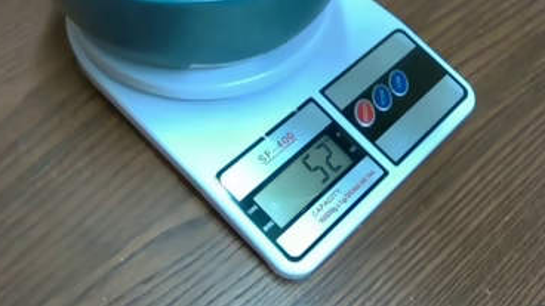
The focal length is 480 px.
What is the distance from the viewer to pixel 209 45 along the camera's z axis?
0.653 ft

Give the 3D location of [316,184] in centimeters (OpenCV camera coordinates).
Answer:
(2.1, 1.5, 23.0)

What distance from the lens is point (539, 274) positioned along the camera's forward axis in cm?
23.3

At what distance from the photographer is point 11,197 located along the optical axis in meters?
0.237

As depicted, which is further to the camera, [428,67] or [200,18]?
[428,67]

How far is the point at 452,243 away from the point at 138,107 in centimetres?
17.1

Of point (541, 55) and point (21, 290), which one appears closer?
point (21, 290)

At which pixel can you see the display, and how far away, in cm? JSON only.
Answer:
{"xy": [322, 172], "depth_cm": 23.3}

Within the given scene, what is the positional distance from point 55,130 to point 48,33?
0.068 m

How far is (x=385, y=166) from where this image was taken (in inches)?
9.42

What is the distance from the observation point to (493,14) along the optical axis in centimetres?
31.7

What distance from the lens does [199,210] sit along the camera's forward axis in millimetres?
239

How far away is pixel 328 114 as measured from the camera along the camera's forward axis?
0.807 feet

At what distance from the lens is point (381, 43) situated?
269mm

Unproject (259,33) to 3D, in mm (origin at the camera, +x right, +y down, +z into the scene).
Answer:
(-5, -49, 200)

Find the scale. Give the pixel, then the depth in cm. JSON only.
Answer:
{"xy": [208, 127], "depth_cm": 23.6}

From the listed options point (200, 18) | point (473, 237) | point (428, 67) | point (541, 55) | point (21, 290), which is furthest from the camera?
point (541, 55)

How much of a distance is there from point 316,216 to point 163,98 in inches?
3.76

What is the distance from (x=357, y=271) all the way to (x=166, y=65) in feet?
0.432
